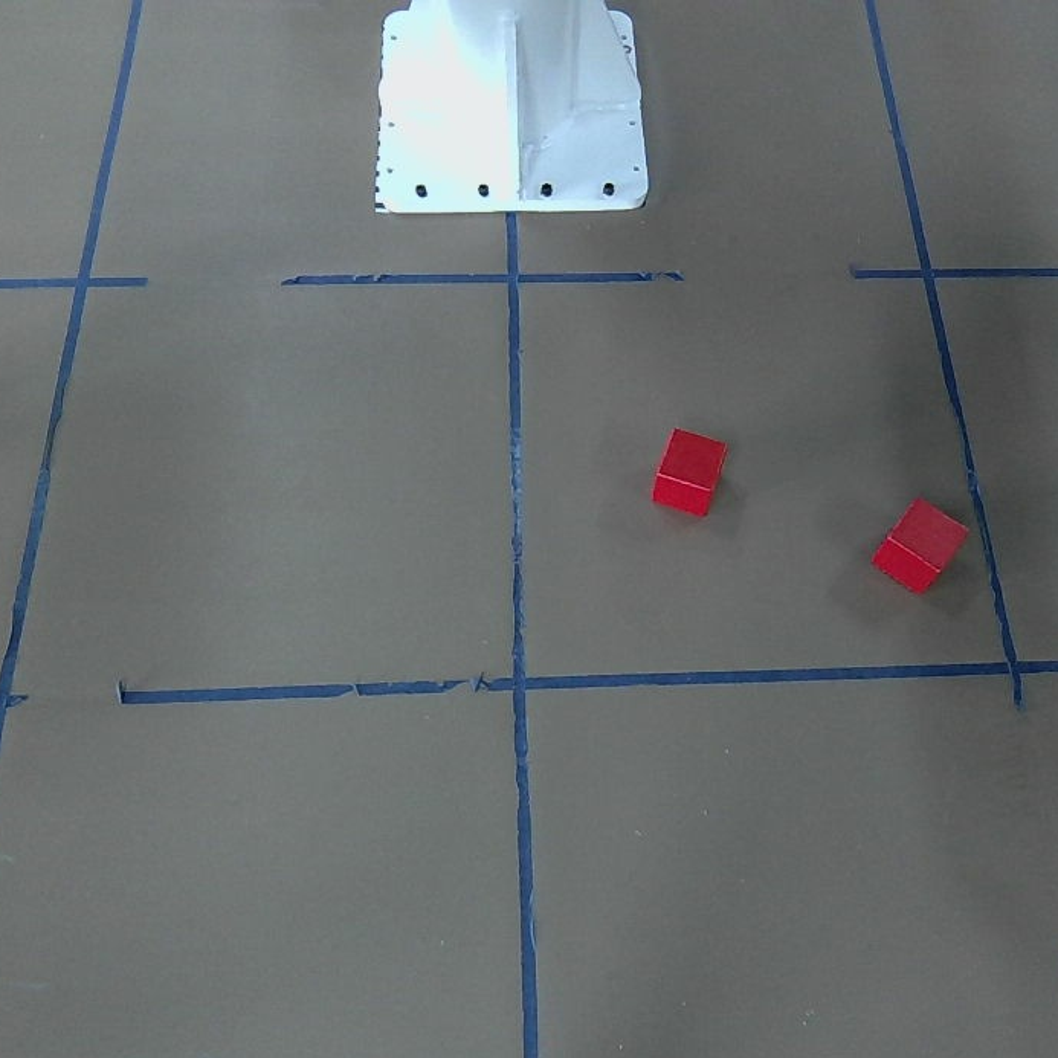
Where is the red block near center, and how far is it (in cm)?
(689, 474), 86.3 cm
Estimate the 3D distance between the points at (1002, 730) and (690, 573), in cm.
27.7
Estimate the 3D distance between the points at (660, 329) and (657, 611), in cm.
28.1
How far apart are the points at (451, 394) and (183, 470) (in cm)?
23.8
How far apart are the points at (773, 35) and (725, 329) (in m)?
0.388
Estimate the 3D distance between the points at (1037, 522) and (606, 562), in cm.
37.9
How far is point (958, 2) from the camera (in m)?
1.185
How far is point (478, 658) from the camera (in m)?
0.846
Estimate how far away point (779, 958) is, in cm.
75.7
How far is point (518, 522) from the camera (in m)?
0.893
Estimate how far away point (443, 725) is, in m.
0.818
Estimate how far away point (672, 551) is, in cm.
88.7
